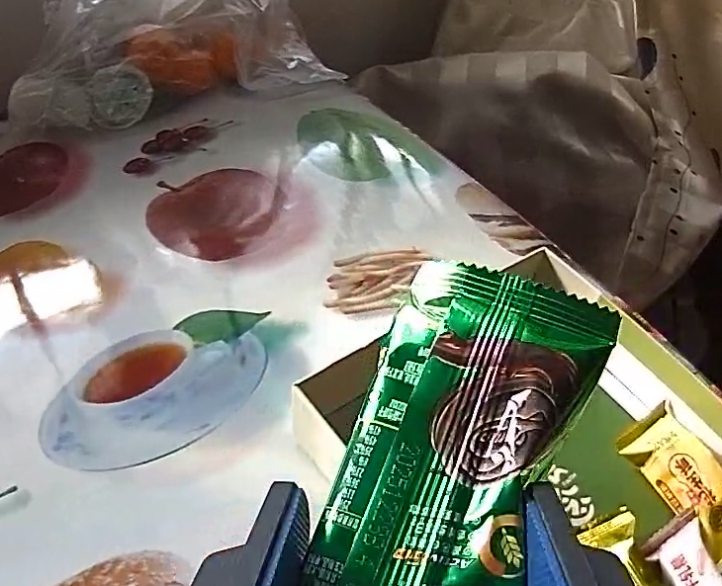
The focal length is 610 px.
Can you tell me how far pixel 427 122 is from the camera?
609 mm

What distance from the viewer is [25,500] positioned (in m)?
0.21

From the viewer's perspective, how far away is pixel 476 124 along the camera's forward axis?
589mm

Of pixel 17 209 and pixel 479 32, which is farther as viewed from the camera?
pixel 479 32

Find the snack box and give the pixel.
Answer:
[326, 409]

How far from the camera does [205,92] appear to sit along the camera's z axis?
44.1cm

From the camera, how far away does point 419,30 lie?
67.4 centimetres

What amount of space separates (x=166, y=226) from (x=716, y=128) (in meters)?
0.54

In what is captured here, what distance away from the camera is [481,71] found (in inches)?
23.08

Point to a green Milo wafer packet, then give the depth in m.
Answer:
(445,503), 0.108 m

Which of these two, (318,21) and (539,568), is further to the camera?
(318,21)

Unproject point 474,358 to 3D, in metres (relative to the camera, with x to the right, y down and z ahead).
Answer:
(0.024, 0.014, 0.125)

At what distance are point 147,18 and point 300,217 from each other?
176 mm

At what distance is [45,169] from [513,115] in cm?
42.8

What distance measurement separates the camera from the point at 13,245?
31.3cm

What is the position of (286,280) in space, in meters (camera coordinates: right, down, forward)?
(-0.038, -0.007, 0.309)

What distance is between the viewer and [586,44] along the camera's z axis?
0.59 metres

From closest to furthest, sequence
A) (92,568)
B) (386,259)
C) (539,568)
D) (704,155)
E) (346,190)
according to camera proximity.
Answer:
(539,568), (92,568), (386,259), (346,190), (704,155)

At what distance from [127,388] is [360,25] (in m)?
0.51
